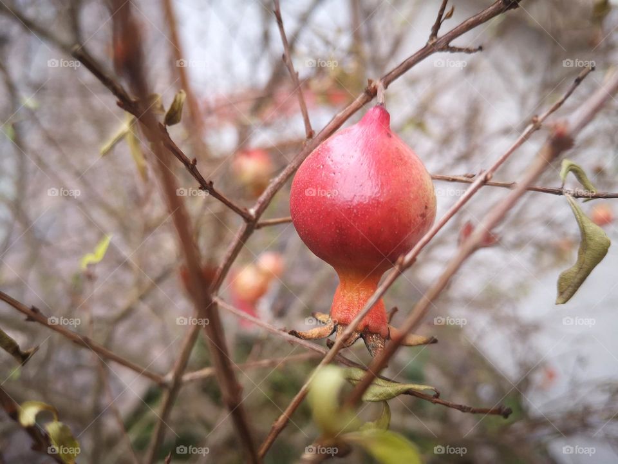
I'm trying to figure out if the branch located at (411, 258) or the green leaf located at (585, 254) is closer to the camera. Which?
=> the branch
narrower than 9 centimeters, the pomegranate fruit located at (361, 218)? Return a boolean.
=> true
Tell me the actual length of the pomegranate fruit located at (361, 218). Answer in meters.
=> 0.063 meters
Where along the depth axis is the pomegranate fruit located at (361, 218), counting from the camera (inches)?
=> 6.2 inches
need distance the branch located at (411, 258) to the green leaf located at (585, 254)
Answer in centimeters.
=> 5.9 centimeters
